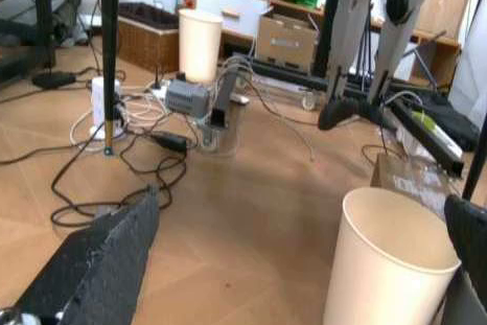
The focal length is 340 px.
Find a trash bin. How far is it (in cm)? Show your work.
Position in the image: (396, 263)
Edges: (331, 280), (441, 298)
Span in pixels = √((441 − 331)² + (298 − 280)²) = 111 px
True span ≈ 19.6 cm
Depth = focal length × true span ÷ span in pixels = 340 × 19.6 ÷ 111 = 60.0 cm
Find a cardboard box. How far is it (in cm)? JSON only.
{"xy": [286, 39], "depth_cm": 206.4}
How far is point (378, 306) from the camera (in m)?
0.590
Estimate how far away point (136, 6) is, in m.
2.120
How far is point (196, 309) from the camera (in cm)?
74.7
